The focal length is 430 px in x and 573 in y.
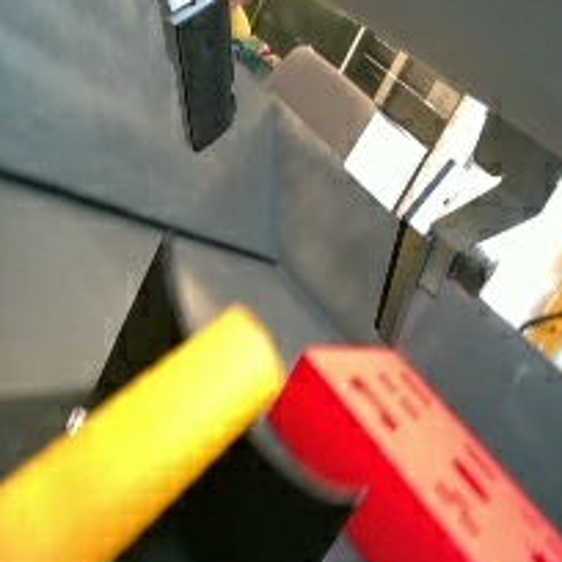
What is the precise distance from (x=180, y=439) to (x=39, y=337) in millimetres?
123

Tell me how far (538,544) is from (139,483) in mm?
351

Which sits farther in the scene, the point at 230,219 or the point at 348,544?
the point at 230,219

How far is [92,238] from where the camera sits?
32.7 centimetres

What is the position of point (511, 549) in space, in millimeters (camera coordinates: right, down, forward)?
(159, 139, 293)

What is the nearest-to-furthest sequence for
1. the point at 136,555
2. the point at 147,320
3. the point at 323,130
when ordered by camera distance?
the point at 136,555 → the point at 147,320 → the point at 323,130

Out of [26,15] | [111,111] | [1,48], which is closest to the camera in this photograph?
[1,48]

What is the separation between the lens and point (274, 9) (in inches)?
186.42

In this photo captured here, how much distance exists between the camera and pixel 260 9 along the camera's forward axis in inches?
188.76

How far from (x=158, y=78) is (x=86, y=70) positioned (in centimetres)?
9.4

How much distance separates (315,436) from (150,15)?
1.213 ft

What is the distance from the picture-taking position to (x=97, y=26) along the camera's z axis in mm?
388

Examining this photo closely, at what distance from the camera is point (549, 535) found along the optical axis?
1.260ft

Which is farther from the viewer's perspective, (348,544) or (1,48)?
(1,48)

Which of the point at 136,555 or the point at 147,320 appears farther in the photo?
the point at 147,320

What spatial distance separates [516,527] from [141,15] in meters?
0.49

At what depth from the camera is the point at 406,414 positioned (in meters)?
0.35

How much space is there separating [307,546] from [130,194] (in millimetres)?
316

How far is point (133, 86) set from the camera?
418 millimetres

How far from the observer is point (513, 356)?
51.7cm

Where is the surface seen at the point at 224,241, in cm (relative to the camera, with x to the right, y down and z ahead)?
(-6.9, -3.6, 52.7)

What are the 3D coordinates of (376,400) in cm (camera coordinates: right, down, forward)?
(7.3, 6.9, 32.9)

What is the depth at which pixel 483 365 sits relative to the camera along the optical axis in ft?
1.73
